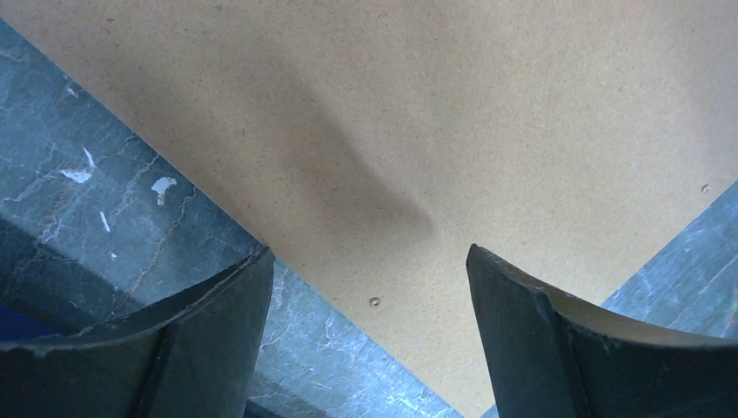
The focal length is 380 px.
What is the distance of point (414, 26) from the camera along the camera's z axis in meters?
0.14

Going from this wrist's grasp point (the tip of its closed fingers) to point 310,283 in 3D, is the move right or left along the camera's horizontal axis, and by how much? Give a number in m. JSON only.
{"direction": "left", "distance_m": 0.026}

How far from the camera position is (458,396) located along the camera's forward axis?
0.696 feet

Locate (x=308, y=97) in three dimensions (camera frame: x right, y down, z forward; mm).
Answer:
(-24, -41, 137)

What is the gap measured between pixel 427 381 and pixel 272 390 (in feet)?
0.27

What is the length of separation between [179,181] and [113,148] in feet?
0.07

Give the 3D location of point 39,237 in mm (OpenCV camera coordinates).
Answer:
(-112, 9, 125)

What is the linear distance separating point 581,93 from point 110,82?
0.619ft

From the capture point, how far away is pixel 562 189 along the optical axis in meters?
0.19

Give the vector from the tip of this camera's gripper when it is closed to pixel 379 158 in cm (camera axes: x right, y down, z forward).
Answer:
(0.4, -4.0, 0.4)

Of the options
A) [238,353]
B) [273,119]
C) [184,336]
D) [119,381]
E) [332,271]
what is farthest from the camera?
[332,271]

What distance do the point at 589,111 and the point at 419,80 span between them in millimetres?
90

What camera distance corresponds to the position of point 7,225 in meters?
0.12

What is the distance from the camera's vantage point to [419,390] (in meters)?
0.20

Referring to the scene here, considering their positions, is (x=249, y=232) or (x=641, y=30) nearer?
(x=249, y=232)

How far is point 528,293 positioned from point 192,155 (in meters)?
0.12

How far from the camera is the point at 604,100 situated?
7.06 inches

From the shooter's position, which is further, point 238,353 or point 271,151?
point 271,151

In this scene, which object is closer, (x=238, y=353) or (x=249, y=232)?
(x=238, y=353)

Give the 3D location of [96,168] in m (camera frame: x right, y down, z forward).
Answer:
(-0.092, -0.014, 0.124)

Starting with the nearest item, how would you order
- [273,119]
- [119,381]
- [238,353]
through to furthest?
[119,381]
[238,353]
[273,119]

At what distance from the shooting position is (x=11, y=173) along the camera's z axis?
0.12 metres

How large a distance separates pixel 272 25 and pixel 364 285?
109mm

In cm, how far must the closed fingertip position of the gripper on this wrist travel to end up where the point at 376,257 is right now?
1.8

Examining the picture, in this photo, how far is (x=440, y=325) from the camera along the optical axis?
0.627 ft

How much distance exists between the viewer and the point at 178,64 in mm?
122

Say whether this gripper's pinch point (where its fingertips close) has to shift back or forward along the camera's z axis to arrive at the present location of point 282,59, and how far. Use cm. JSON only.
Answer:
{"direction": "back", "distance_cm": 1.9}
